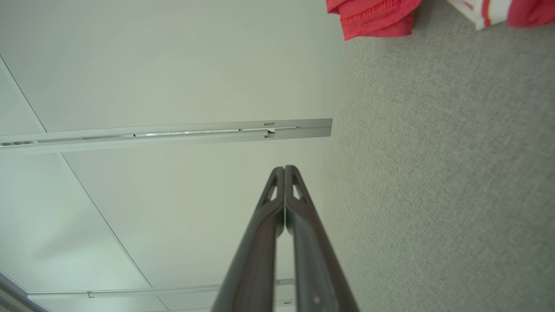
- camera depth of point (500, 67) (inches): 4.2
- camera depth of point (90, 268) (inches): 45.9
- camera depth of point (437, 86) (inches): 5.8
